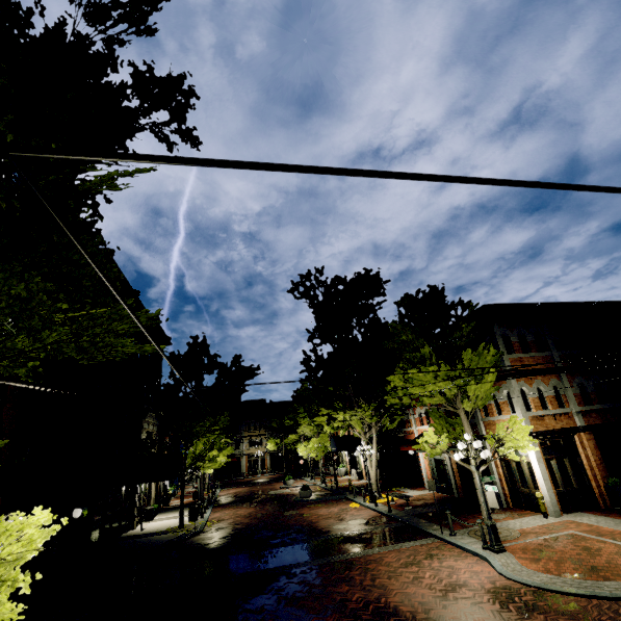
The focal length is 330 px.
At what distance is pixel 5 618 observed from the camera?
267 cm

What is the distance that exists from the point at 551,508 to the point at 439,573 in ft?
24.3

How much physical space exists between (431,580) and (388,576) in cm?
131

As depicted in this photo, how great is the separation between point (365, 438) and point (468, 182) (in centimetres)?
2435

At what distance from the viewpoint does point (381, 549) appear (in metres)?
13.0

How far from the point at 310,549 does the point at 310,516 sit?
6754 millimetres

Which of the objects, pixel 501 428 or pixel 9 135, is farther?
pixel 501 428

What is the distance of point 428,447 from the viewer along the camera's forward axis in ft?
46.2

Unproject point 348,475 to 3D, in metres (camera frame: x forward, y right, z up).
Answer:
(37.65, 4.33, -18.76)

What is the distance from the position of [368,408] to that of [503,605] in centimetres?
1330

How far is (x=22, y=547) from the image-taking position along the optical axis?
3299 millimetres

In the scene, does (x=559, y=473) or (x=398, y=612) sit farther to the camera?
(x=559, y=473)

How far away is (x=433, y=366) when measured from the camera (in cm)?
1397

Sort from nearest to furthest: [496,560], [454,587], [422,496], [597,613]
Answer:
[597,613] < [454,587] < [496,560] < [422,496]

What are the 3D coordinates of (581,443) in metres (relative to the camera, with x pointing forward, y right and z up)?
(15.82, 12.77, -6.30)

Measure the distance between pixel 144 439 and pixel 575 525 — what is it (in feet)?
82.6

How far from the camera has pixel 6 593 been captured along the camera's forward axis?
3.15 metres

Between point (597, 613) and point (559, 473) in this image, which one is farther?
point (559, 473)

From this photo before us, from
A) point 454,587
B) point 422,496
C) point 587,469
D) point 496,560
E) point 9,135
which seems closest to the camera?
point 9,135

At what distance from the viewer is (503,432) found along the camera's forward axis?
13655 mm

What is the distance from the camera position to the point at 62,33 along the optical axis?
152 inches

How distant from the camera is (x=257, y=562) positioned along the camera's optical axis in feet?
42.9

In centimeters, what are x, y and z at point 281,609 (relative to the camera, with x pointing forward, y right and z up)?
(912, -80, -819)
